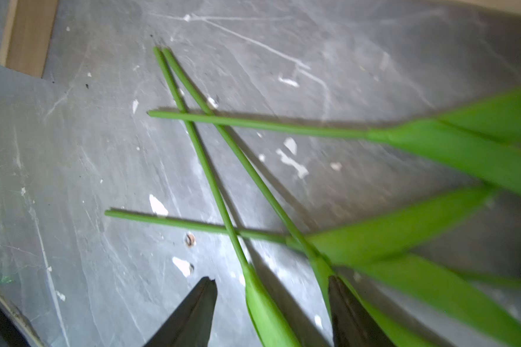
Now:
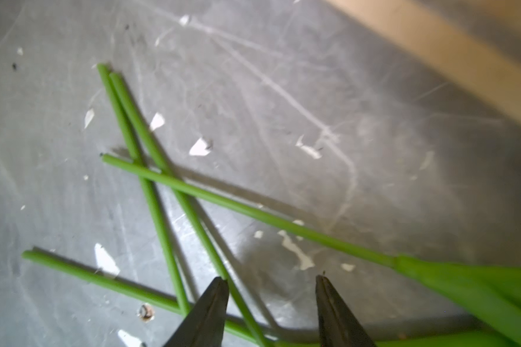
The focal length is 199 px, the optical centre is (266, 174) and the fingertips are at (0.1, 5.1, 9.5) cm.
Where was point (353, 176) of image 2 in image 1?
[326, 91]
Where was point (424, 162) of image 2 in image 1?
[382, 62]
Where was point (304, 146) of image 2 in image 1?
[284, 80]
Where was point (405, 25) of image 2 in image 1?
out of view
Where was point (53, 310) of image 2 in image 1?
[128, 252]
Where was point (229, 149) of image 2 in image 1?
[230, 99]
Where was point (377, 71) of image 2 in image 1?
[331, 4]
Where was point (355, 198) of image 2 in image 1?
[331, 109]
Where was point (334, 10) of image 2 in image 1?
out of view
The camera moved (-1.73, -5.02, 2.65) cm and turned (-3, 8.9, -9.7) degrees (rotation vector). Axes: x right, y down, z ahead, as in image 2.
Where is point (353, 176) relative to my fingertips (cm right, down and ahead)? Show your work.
In image 1: (326, 91)
Lens distortion: small, but non-square pixels can throw off triangulation
Estimated depth ≈ 10.0 cm
Right of the camera = (x − centre x) × depth ÷ focal length = (353 − 266) × 10.0 ÷ 199 = 4.4 cm
Down from the camera = (y − centre y) × depth ÷ focal length = (176 − 174) × 10.0 ÷ 199 = 0.1 cm
Offset = (right, down, depth) − fingertips = (4.4, 0.1, 10.0) − (0.1, 5.1, 9.5) = (4.3, -5.0, 0.5) cm
If I closed now, would that point be between the fingertips? no
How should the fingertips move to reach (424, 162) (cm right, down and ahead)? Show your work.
In image 1: (382, 62)
Lens distortion: small, but non-square pixels can throw off triangulation
Estimated depth ≈ 9.6 cm
Right of the camera = (x − centre x) × depth ÷ focal length = (424 − 266) × 9.6 ÷ 199 = 7.6 cm
Down from the camera = (y − centre y) × depth ÷ focal length = (162 − 174) × 9.6 ÷ 199 = -0.6 cm
Offset = (right, down, depth) − fingertips = (7.6, -0.6, 9.6) − (0.1, 5.1, 9.5) = (7.5, -5.7, 0.1) cm
If I closed now, would that point be between the fingertips? no
